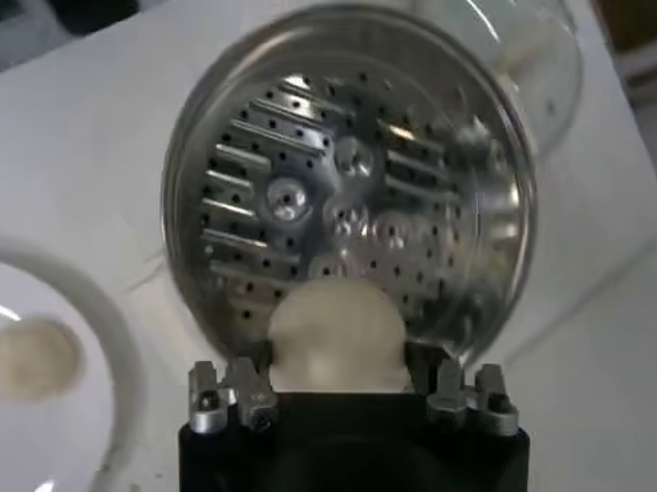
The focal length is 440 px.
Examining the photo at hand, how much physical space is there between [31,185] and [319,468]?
0.449 m

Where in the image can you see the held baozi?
[337, 334]

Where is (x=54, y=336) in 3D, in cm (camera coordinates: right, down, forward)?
(-28.4, 9.3, 44.3)

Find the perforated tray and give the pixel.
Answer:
[340,207]

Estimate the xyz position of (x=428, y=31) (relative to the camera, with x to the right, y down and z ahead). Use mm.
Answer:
(73, -157, 322)

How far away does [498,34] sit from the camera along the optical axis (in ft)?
1.867

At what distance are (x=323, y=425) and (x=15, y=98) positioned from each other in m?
0.468

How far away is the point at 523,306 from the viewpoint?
0.614 metres

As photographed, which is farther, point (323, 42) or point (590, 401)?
point (590, 401)

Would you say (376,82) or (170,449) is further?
(170,449)

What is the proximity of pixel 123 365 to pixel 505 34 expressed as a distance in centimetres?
61.7

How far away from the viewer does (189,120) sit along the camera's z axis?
0.284 metres

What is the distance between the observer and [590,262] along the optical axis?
63.9 centimetres

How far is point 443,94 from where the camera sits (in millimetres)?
369

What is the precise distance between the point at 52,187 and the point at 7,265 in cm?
8.8

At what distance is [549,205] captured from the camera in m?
0.611

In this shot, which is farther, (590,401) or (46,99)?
(590,401)

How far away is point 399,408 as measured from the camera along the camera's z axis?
157 mm

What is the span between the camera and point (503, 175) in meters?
0.379
